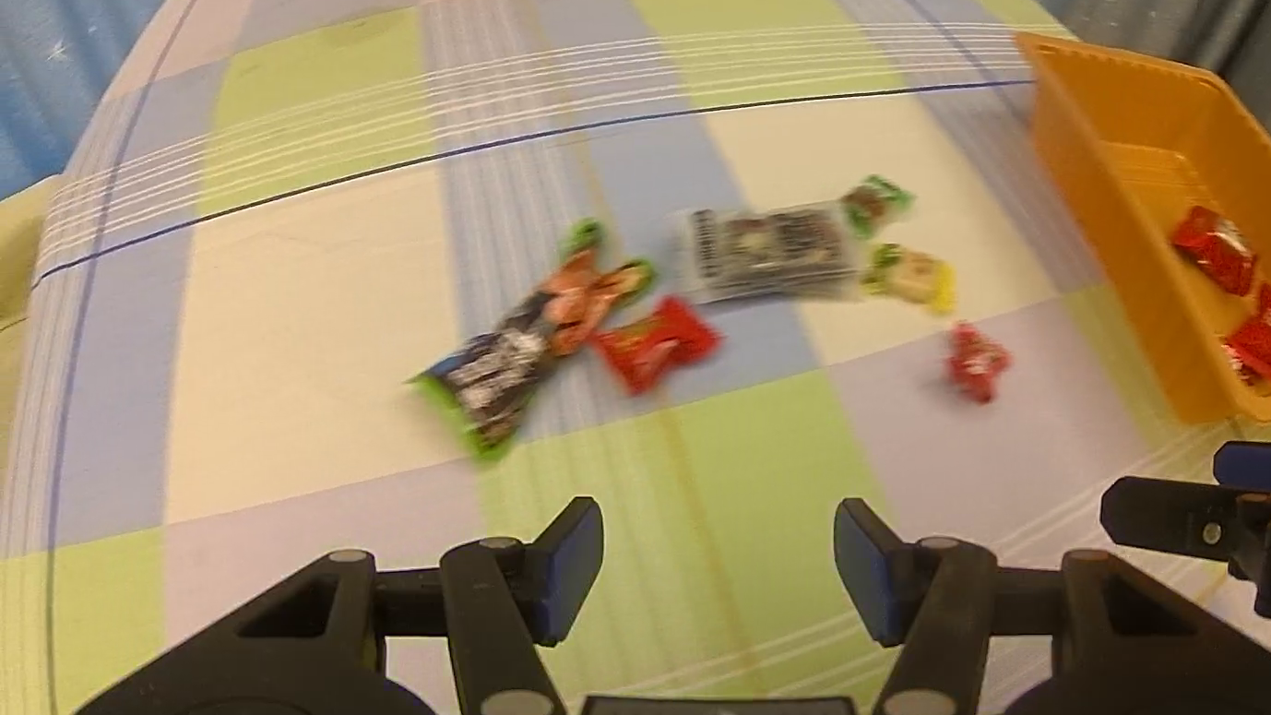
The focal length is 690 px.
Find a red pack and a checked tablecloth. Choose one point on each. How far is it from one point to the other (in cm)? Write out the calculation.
Red pack: pixel (658, 340), depth ≈ 27.0 cm
Checked tablecloth: pixel (324, 315), depth ≈ 27.7 cm
Gap across the image ≈ 15.6 cm
Depth gap = 27.7 − 27.0 = 0.7 cm
Distance = √(gap across the image² + depth gap²) = √(15.6² + 0.7²) = 15.6 cm
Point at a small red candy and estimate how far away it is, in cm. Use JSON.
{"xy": [976, 363], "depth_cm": 28.4}
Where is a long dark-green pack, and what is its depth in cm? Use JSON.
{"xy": [545, 334], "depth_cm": 26.1}
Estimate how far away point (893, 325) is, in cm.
31.1
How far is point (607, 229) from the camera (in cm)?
32.2
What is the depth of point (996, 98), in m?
0.431
